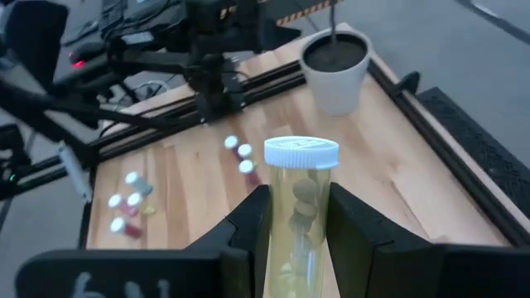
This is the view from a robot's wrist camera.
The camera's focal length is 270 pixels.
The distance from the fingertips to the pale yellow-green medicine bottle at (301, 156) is 2.5 centimeters.
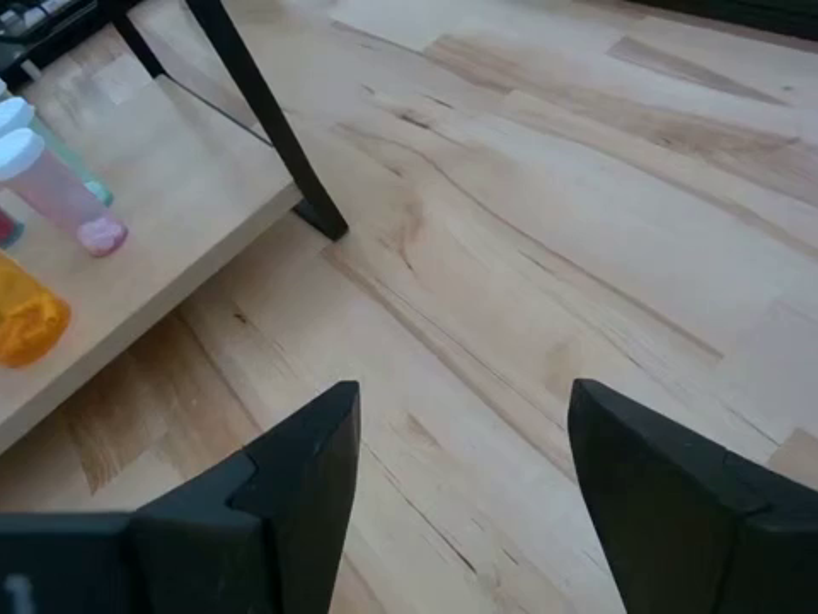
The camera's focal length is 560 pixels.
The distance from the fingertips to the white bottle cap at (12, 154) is 23.6 centimeters.
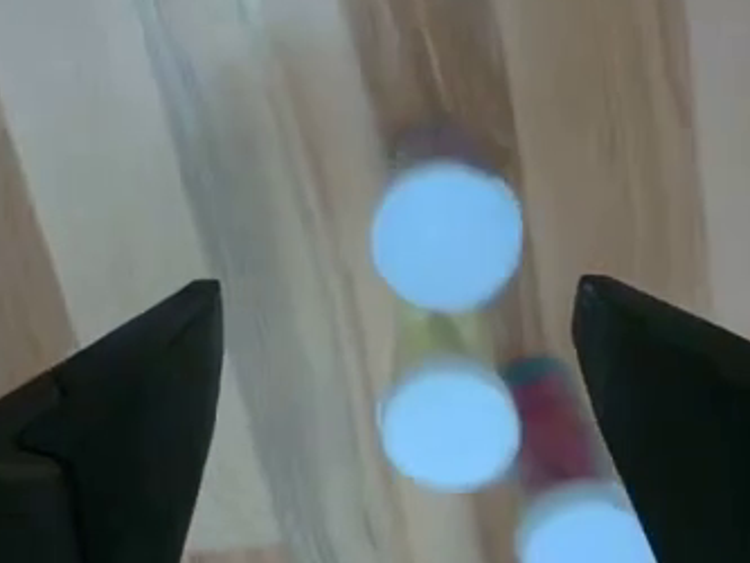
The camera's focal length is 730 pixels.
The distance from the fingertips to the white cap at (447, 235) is 2.1 centimeters.
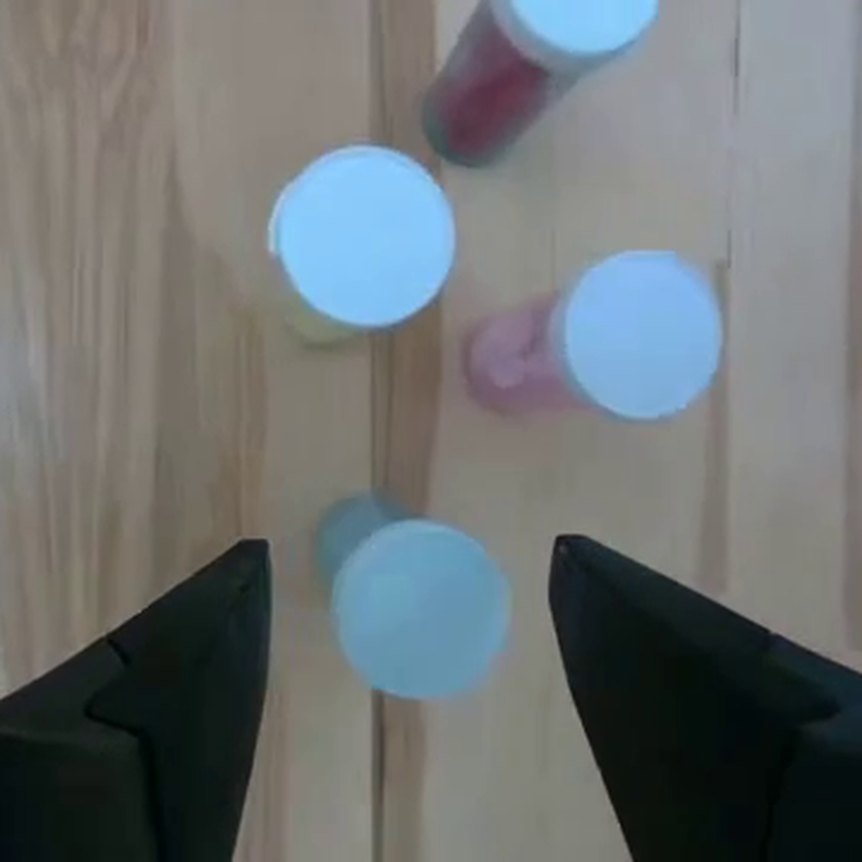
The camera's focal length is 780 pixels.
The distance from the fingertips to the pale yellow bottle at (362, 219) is 5.1 centimeters.
